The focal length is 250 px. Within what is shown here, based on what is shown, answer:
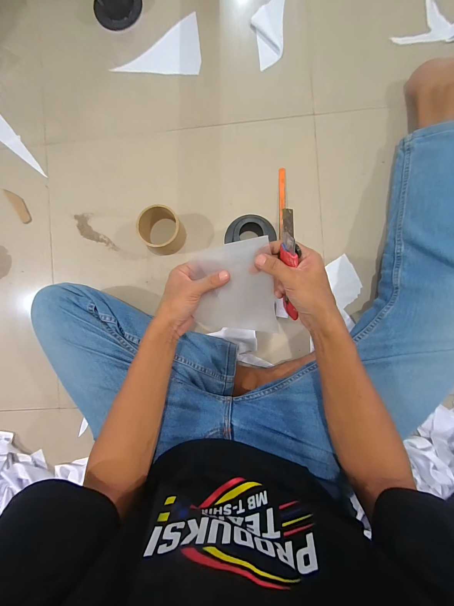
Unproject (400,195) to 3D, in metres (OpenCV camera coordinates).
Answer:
(0.333, -0.206, 0.488)

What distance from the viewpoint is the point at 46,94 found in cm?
59.2

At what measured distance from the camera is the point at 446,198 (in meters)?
0.436

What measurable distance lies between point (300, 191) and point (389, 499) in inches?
20.70

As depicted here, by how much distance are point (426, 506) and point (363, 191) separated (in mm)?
528

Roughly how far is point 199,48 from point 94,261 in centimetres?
53.1

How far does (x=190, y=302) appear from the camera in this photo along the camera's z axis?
0.380m

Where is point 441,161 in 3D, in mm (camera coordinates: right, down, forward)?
(382, -252, 453)

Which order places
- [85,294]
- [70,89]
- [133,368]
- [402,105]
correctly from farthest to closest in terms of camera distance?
1. [70,89]
2. [402,105]
3. [85,294]
4. [133,368]

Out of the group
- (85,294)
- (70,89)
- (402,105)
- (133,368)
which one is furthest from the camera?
(70,89)

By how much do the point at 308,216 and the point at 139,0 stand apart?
0.631 m

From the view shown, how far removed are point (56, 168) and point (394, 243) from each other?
0.742 metres

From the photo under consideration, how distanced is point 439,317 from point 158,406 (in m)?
0.443

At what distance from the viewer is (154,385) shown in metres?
0.373

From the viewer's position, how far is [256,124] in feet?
1.823

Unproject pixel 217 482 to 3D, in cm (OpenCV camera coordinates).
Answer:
(-1.2, 23.7, 33.6)

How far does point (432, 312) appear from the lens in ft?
1.284

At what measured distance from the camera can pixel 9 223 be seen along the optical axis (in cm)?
58.4

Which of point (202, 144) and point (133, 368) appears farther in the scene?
point (202, 144)

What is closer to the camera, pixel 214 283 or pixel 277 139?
pixel 214 283

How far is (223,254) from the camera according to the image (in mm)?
387

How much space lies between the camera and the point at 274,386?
0.436 m
